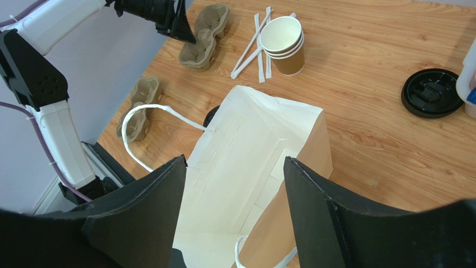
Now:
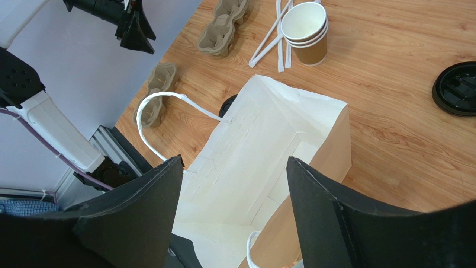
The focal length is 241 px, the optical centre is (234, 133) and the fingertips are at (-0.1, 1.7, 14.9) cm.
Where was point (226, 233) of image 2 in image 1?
[215, 242]
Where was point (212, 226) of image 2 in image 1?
[201, 235]
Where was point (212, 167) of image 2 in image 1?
[198, 177]
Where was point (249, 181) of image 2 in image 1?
[235, 189]
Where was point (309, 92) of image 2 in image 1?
[288, 100]
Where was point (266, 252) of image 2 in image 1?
[255, 256]
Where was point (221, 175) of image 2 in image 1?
[208, 184]
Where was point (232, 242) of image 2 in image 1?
[221, 250]
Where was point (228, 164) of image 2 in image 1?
[214, 173]
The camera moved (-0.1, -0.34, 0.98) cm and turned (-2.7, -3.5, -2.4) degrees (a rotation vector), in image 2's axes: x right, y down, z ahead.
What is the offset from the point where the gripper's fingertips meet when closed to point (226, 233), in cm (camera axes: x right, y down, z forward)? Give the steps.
In image 1: (215, 242)
Lens distortion: small
With the camera's turn undone = (215, 242) rotated by (2.7, 3.5, 2.4) degrees = (226, 228)
Parallax in y = 228 - 233 = -5 px, too small to triangulate
Depth ≈ 36.6 cm
Right of the camera ≈ -1.3 cm
Down from the camera ≈ 15.4 cm
From the fingertips = (right, down, depth) - fingertips = (-1.3, 15.4, 36.6) - (-0.1, 1.7, 14.9) = (-1.2, 13.7, 21.7) cm
Between the fingers? no
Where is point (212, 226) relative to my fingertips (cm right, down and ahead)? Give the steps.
In image 1: (201, 235)
Lens distortion: small
With the camera's turn undone = (201, 235) rotated by (2.7, 3.5, 2.4) degrees = (212, 220)
Parallax in y = 220 - 226 = -6 px, too small to triangulate
Depth ≈ 36.9 cm
Right of the camera = (x - centre x) × depth / focal length = (212 - 234) × 36.9 / 241 = -3.4 cm
Down from the camera = (y - centre y) × depth / focal length = (226 - 133) × 36.9 / 241 = 14.2 cm
From the fingertips = (right, down, depth) - fingertips = (-3.4, 14.2, 36.9) - (-0.1, 1.7, 14.9) = (-3.3, 12.5, 22.0) cm
Between the fingers? no
